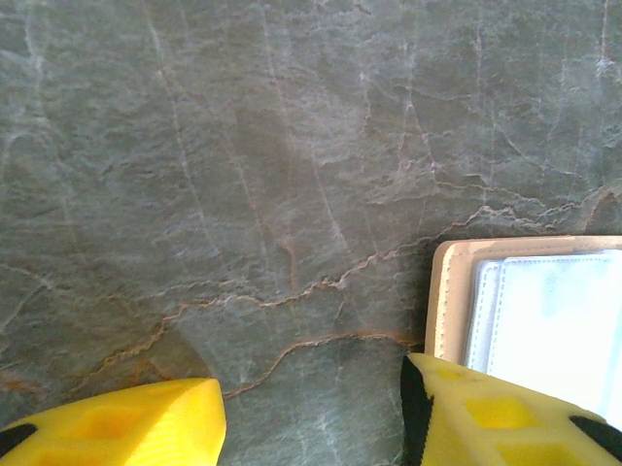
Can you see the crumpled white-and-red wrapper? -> Nope
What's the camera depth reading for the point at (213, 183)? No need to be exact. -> Around 8 cm
